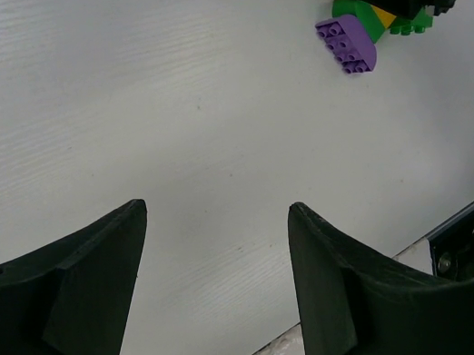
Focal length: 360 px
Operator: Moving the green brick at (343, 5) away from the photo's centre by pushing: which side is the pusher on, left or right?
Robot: left
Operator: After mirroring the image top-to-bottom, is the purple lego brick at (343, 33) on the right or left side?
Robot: right
